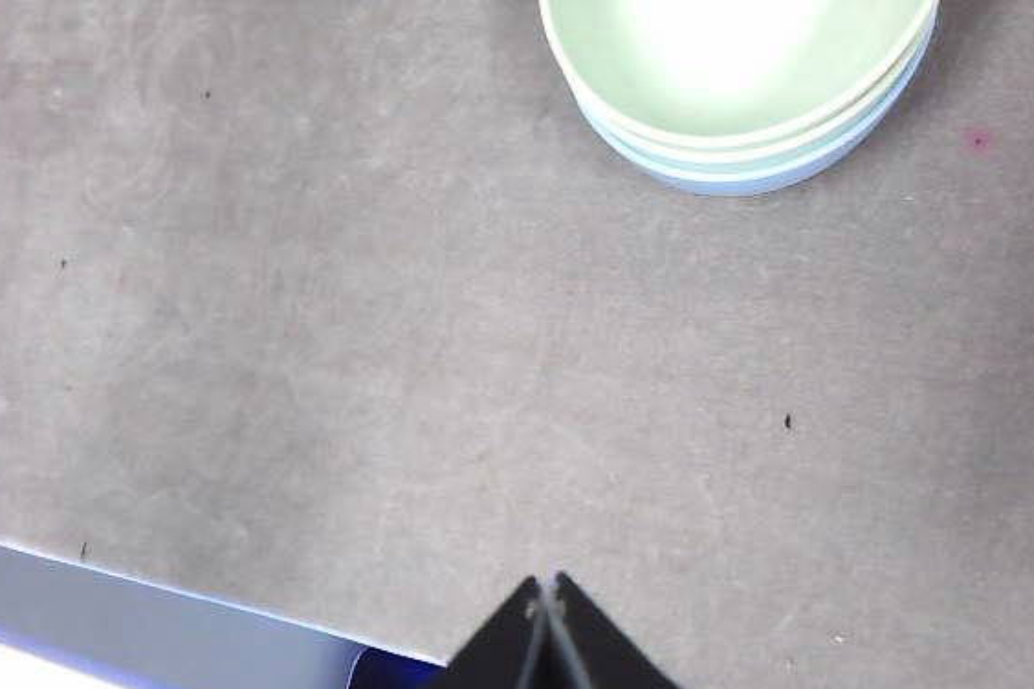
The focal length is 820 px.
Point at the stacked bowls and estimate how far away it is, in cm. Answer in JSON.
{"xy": [739, 83], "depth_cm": 35.7}
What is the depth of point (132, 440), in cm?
42.4
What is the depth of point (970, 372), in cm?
31.6
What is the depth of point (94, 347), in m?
0.44
